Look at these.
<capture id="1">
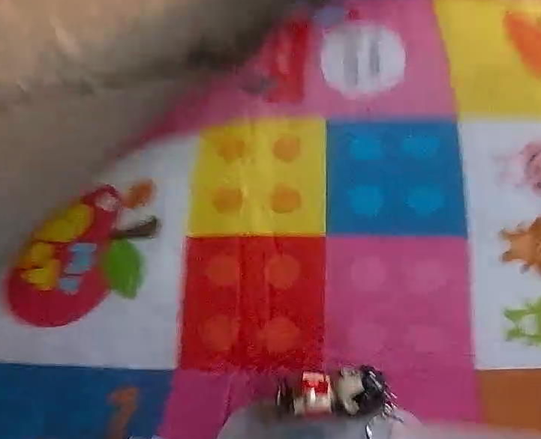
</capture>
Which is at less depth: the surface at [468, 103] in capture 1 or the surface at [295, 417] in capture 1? The surface at [295, 417] in capture 1
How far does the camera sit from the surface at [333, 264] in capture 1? Around 37.8 centimetres
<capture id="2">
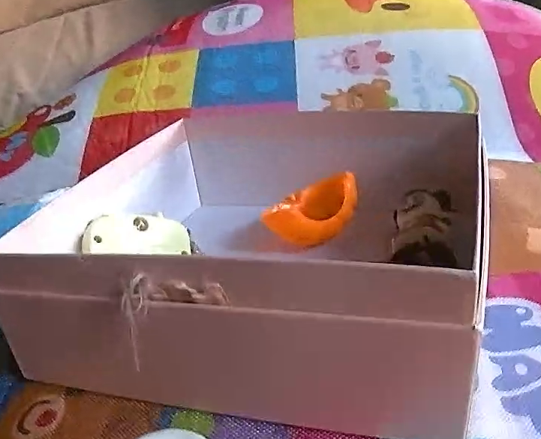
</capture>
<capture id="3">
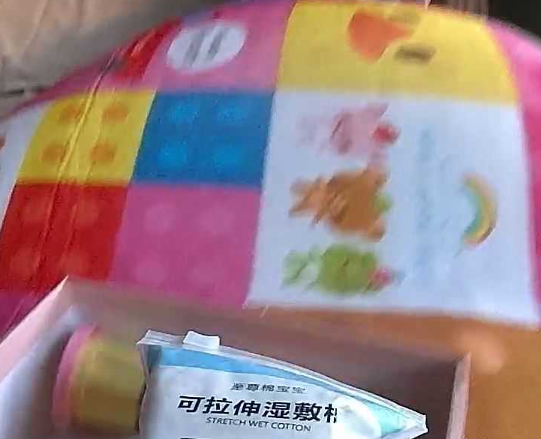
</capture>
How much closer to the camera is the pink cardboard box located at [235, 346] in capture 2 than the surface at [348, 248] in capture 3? 20.1 centimetres
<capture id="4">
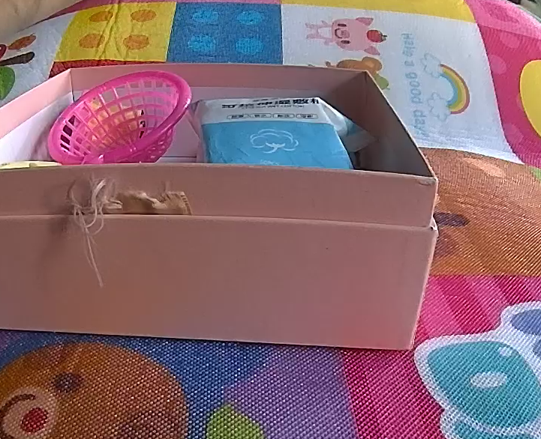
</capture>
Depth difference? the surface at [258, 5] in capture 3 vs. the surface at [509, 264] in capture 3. Around 18.7 centimetres
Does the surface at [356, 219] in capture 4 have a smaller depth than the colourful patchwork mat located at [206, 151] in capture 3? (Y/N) Y
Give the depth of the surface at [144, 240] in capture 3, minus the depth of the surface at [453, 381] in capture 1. 6.1 centimetres
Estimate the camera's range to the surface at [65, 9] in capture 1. Around 112.2 centimetres
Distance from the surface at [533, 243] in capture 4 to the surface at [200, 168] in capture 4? Around 20.5 centimetres
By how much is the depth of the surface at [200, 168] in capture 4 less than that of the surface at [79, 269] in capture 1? 23.4 centimetres
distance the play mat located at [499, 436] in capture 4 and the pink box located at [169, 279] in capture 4 Around 12.4 centimetres
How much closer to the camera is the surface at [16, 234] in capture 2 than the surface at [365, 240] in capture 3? 15.8 centimetres
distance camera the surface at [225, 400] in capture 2 Around 19.7 centimetres
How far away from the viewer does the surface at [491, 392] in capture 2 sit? Around 19.5 centimetres
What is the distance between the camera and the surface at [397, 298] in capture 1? Around 36.3 centimetres
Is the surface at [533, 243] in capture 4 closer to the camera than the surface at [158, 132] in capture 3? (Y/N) Y
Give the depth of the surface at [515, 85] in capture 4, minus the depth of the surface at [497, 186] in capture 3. 10.5 centimetres
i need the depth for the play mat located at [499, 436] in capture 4 Around 16.2 centimetres
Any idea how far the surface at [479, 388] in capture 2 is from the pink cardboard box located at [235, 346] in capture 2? Around 9.7 centimetres
